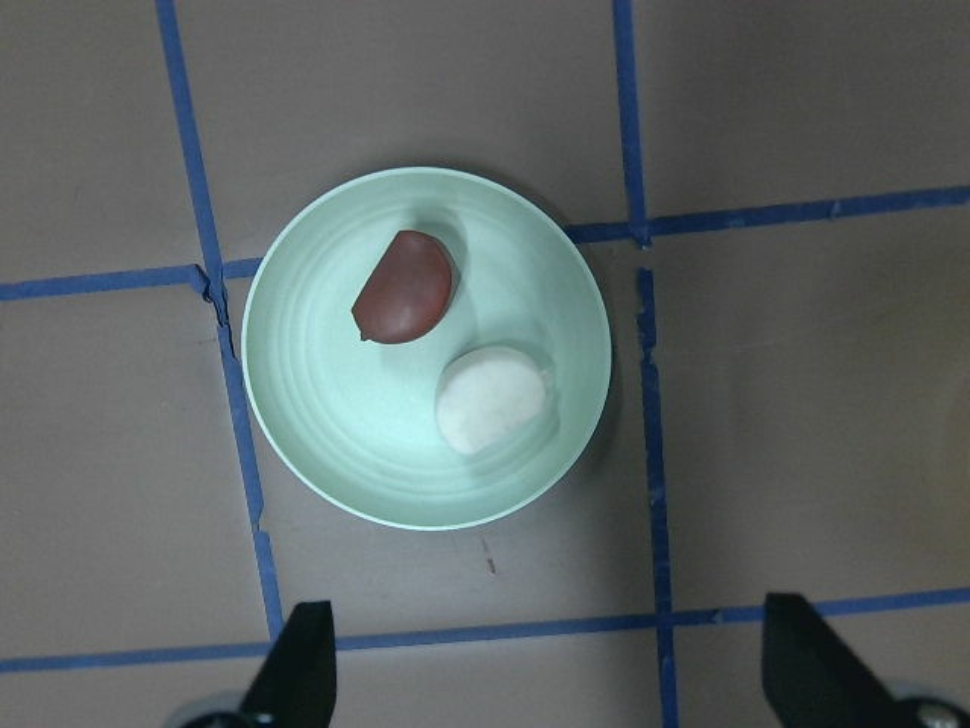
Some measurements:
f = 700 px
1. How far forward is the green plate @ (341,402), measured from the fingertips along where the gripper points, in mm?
249 millimetres.
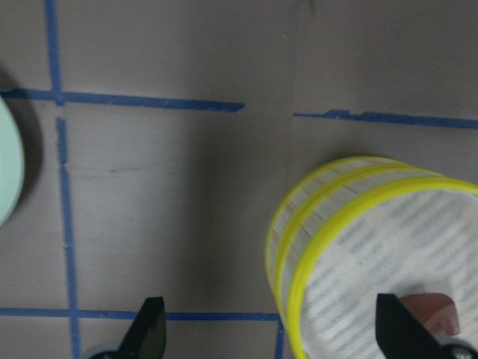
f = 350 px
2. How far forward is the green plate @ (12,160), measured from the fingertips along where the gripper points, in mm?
231 millimetres.
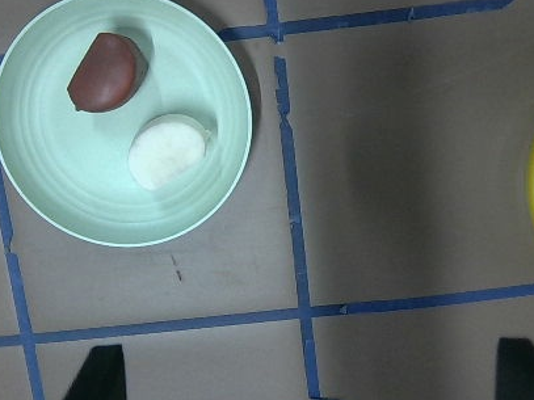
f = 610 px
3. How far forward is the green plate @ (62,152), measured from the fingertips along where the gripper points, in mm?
334 millimetres.
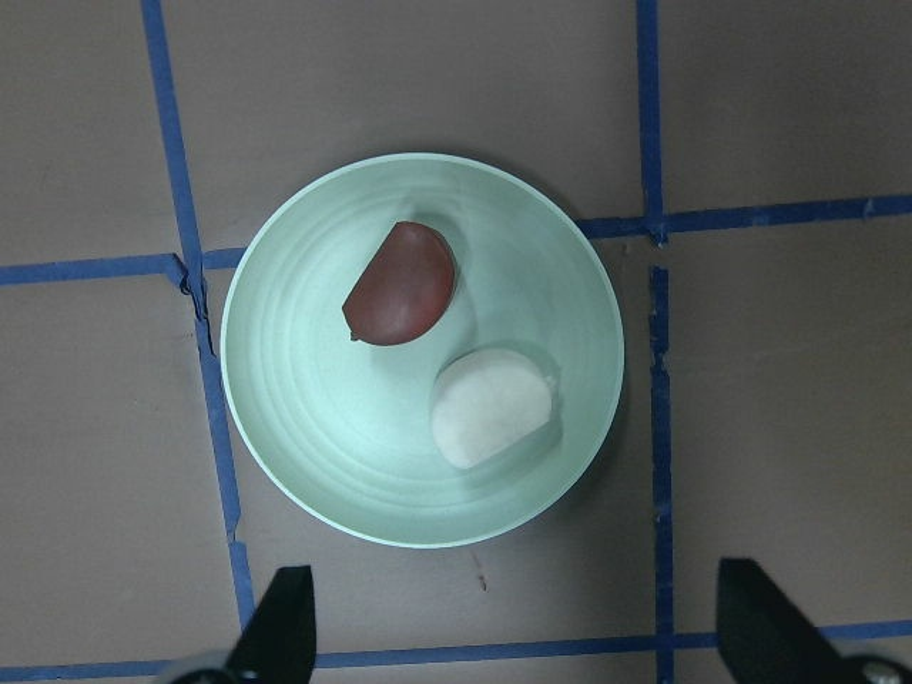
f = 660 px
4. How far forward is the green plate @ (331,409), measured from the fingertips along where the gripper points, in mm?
195 millimetres.
